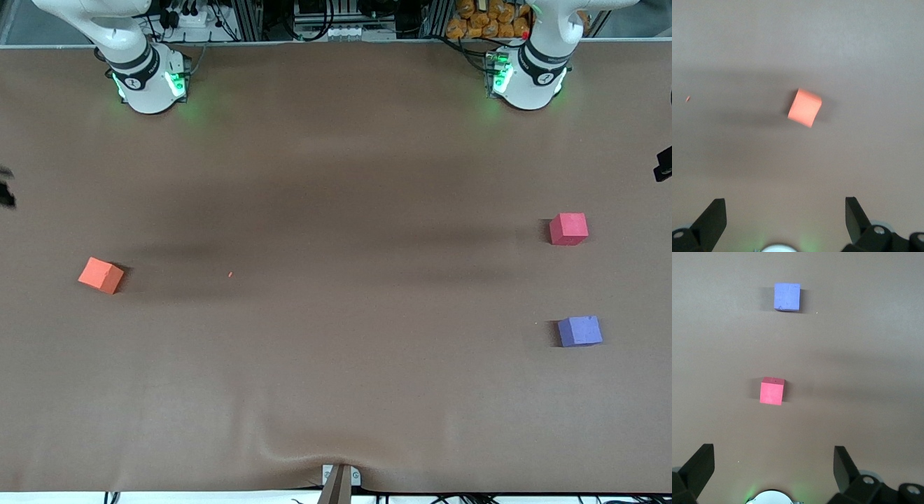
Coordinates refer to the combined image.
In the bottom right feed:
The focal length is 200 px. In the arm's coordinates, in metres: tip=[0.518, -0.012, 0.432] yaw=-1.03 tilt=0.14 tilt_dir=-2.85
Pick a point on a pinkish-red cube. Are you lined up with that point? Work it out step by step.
Pinkish-red cube: pixel (771, 391)
Spot straight below the gripper: (788, 368)
Gap right in the image ≈ -0.044 m
Gap up in the image ≈ -0.052 m
Image right, in the arm's axes = (cos(yaw), sin(yaw)) = (cos(-1.03), sin(-1.03)) = (0.515, -0.857)
Image up, in the arm's axes = (-sin(yaw), cos(yaw)) = (0.857, 0.515)
Move = gap right × image right + gap up × image up = -0.044 × (0.515, -0.857) + (-0.052) × (0.857, 0.515) = (-0.067, 0.011) m
New position = tip + move = (0.518, -0.012) + (-0.067, 0.011) = (0.451, -0.001) m
Length of the move = √((-0.067)² + 0.011²) = 0.068 m
Lined up (within 0.02 m)? 0.068 ≥ 0.02, so no
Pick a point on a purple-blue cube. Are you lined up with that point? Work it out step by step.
Purple-blue cube: pixel (788, 296)
Spot straight below the gripper: (788, 368)
Gap right in the image ≈ 0.006 m
Gap up in the image ≈ 0.187 m
Image right, in the arm's axes = (cos(yaw), sin(yaw)) = (cos(-1.03), sin(-1.03)) = (0.515, -0.857)
Image up, in the arm's axes = (-sin(yaw), cos(yaw)) = (0.857, 0.515)
Move = gap right × image right + gap up × image up = 0.006 × (0.515, -0.857) + 0.187 × (0.857, 0.515) = (0.163, 0.091) m
New position = tip + move = (0.518, -0.012) + (0.163, 0.091) = (0.681, 0.079) m
Length of the move = √(0.163² + 0.091²) = 0.187 m
Lined up (within 0.02 m)? 0.187 ≥ 0.02, so no
